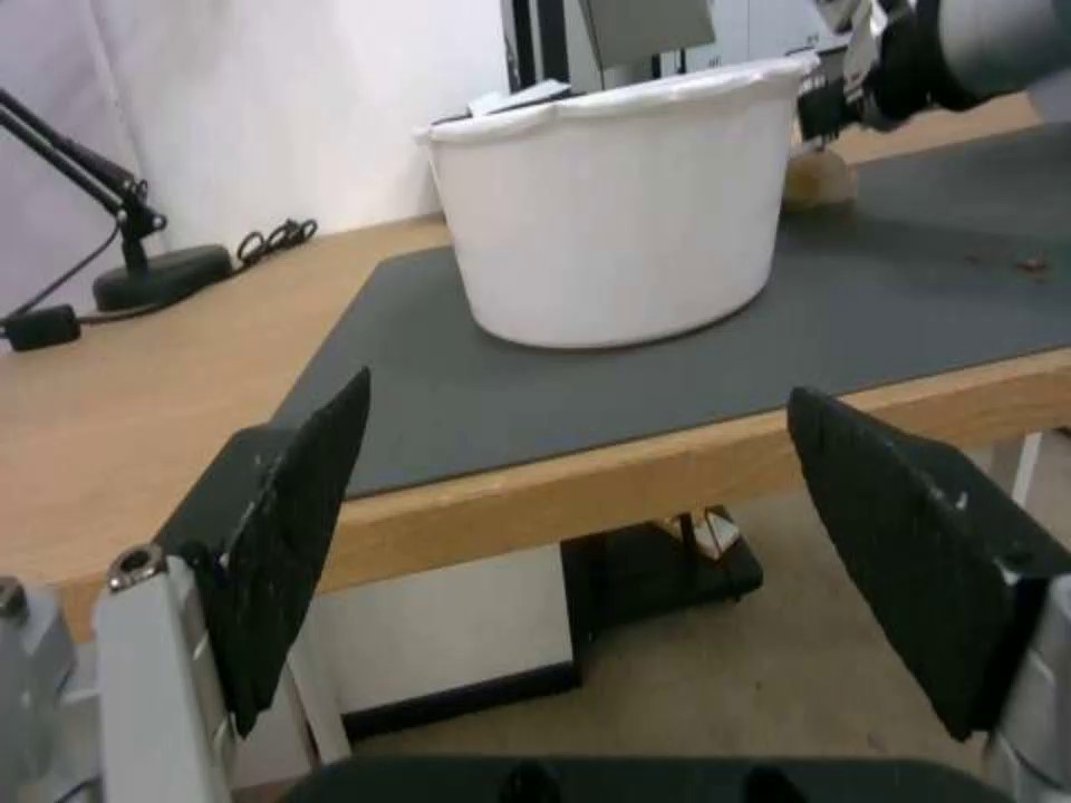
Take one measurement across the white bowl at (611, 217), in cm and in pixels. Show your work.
Actual span ≈ 17.9 cm
Opposite edges: (456, 249), (782, 184)
Span in pixels = √((782 - 456)² + (249 - 184)²) = 332 px
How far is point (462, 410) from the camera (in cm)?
27.0
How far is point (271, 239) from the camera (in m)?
0.737
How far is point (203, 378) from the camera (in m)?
0.368
